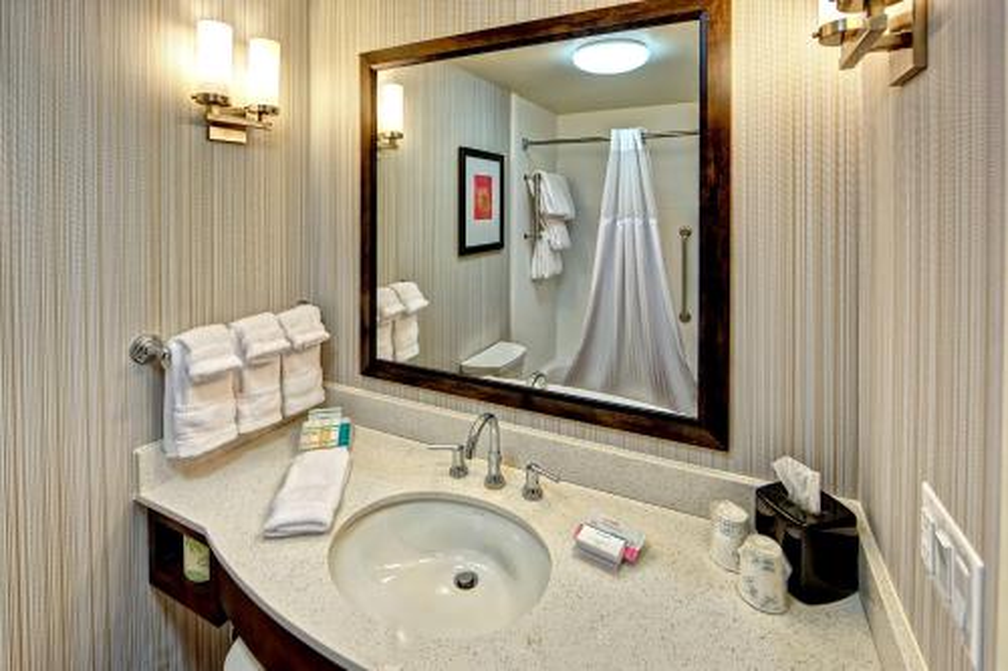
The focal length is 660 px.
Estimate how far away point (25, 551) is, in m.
1.131
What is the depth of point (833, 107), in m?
1.024
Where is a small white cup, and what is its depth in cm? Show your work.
Position in the image: (763, 575)
Endpoints: (754, 534), (771, 611)
Span in the image = sqrt((771 - 754)**2 + (611 - 534)**2) = 79 px
Real span ~ 11.2 cm
Distance = focal length * real span / span in the image = 660 * 11.2 / 79 = 93.6 cm
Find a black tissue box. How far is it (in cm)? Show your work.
Position in the image: (811, 543)
Endpoints: (769, 484), (847, 595)
Span in the image = sqrt((847 - 769)**2 + (595 - 484)**2) = 136 px
Real span ~ 19.6 cm
Distance = focal length * real span / span in the image = 660 * 19.6 / 136 = 95.1 cm
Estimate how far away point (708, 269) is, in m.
1.126
